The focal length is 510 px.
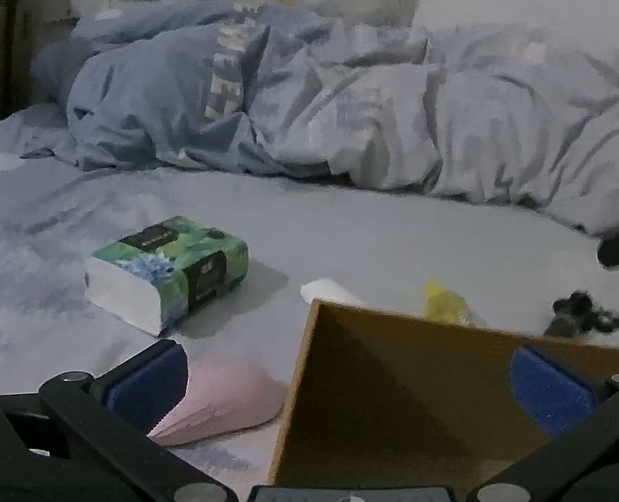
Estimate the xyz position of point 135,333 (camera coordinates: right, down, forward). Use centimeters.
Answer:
(-14.1, 6.7, 39.5)

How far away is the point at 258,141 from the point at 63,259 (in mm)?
397

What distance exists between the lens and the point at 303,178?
796 mm

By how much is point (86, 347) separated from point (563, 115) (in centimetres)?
86.4

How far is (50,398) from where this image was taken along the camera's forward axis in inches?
3.37

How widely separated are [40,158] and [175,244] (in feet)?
1.476

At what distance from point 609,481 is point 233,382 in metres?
0.284

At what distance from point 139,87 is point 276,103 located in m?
0.229

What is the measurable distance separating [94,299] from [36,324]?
0.059 m

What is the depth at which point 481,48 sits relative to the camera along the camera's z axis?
102.5 centimetres

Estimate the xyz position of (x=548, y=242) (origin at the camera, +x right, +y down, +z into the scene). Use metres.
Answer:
(0.360, -0.011, 0.718)

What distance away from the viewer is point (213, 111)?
0.799 m

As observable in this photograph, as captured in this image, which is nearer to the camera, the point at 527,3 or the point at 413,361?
the point at 413,361

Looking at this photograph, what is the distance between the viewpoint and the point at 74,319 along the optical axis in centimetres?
39.6

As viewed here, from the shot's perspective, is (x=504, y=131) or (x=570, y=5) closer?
(x=504, y=131)

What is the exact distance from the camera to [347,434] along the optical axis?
0.309 metres

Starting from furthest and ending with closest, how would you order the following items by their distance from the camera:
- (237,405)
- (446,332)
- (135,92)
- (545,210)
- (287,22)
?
(287,22) > (545,210) > (135,92) > (237,405) > (446,332)

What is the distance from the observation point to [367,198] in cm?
76.0

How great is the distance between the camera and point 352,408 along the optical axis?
298 mm

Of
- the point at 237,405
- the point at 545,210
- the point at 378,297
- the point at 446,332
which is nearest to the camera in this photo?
the point at 446,332

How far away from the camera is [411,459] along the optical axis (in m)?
0.309

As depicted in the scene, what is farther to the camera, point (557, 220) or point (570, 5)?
point (570, 5)

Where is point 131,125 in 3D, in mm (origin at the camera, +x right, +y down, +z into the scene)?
(-274, -188, 732)
